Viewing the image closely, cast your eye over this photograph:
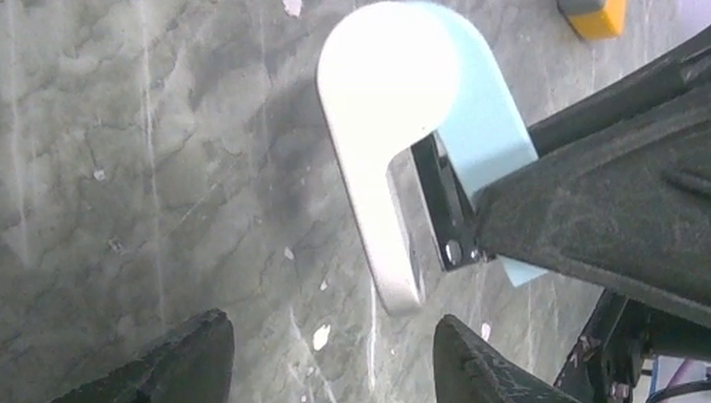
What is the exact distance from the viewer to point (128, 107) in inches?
5.28

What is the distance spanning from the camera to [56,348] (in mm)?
120

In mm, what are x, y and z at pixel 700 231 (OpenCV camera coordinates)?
(64, 6, 114)

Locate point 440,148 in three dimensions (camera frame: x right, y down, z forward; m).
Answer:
(0.017, -0.010, 0.123)

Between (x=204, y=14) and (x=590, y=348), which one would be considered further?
(x=590, y=348)

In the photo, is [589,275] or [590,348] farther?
[590,348]

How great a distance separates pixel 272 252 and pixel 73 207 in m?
0.06

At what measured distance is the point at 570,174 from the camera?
0.370 feet

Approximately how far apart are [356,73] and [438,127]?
0.72 inches

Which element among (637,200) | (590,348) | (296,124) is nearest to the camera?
(637,200)

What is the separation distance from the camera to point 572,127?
0.454ft

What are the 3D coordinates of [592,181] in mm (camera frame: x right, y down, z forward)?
(43, -4, 113)

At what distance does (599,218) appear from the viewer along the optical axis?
11.4 cm

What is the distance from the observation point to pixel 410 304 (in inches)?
4.94

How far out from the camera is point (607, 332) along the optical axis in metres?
0.37

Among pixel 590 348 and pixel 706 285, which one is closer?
pixel 706 285

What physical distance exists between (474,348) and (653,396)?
0.38 m

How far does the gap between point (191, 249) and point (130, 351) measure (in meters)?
0.03

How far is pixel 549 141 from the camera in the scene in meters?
0.14

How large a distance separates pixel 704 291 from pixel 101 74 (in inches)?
5.05

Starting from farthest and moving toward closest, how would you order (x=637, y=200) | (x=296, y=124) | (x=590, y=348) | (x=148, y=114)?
(x=590, y=348), (x=296, y=124), (x=148, y=114), (x=637, y=200)

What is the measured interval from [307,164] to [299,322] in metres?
0.04

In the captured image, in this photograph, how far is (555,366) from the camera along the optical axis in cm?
32.7
